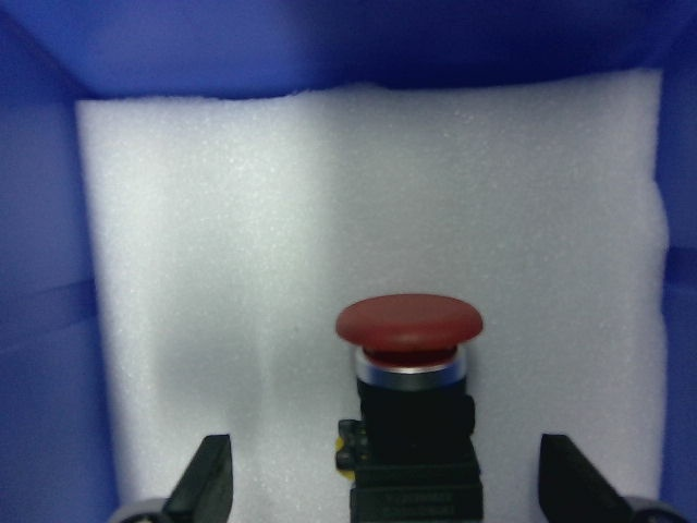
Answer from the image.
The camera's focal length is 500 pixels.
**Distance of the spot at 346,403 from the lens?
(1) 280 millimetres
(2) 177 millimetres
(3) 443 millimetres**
(2)

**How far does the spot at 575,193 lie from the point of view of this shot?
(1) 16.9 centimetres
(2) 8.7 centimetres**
(1)

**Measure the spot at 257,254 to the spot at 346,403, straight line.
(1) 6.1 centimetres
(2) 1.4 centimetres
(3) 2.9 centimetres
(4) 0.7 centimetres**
(1)

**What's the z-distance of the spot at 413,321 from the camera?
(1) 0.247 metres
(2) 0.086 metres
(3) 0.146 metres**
(3)

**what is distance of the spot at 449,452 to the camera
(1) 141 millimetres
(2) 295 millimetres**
(1)

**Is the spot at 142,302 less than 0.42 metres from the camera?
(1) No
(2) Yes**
(2)

